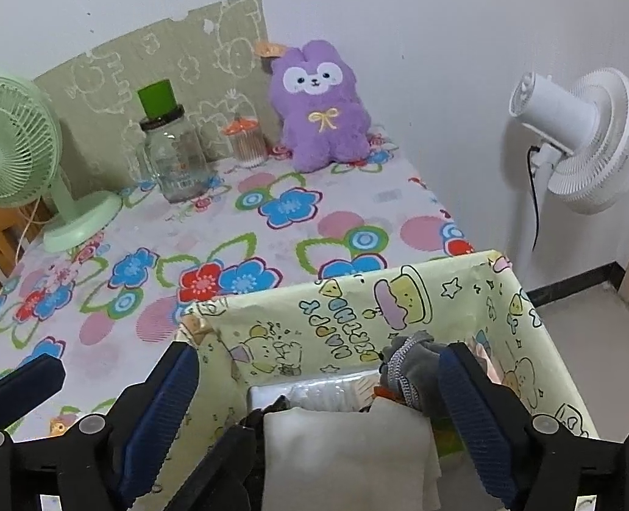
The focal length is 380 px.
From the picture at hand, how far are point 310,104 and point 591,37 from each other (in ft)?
2.249

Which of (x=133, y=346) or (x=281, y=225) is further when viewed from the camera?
(x=281, y=225)

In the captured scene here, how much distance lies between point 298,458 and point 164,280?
30.9cm

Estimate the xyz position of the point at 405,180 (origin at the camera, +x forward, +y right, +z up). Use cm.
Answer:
(48.4, 12.0, 9.9)

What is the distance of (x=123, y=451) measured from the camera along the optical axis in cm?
6.7

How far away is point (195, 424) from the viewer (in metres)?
0.181

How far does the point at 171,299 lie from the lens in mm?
384

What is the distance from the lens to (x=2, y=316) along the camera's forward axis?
0.425 m

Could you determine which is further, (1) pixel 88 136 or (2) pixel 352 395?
(1) pixel 88 136

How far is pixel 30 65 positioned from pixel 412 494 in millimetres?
828

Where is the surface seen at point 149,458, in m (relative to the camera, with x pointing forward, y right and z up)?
(0.074, -0.039, -0.048)

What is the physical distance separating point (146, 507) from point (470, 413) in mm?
138

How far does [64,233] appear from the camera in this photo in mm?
538

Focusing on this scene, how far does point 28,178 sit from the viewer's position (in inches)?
16.69

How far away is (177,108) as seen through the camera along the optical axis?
0.497 meters

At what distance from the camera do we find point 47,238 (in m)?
0.550

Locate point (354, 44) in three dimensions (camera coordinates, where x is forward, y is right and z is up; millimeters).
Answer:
(578, 69, 367)

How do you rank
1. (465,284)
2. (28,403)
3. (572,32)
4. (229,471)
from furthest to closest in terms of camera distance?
(572,32), (465,284), (28,403), (229,471)

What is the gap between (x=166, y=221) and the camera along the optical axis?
20.68 inches

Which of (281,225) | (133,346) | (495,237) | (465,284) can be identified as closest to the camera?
(465,284)

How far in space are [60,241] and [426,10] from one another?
29.76 inches

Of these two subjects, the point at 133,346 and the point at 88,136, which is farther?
the point at 88,136

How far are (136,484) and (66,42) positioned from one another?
0.731m
